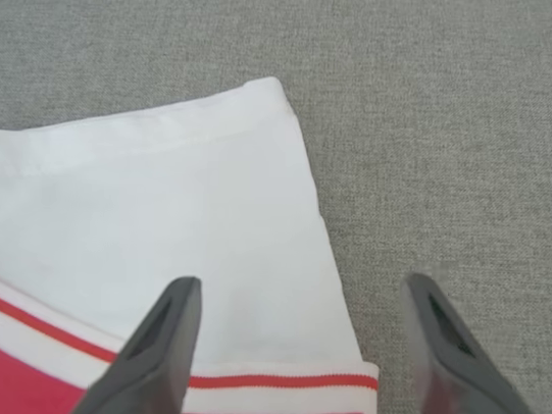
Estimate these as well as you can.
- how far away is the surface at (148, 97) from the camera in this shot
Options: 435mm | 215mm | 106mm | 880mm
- 215mm
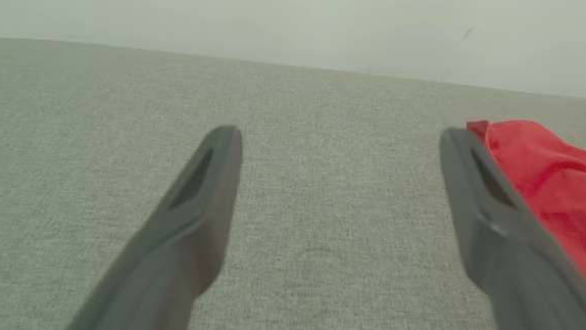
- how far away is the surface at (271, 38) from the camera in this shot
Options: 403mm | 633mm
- 633mm
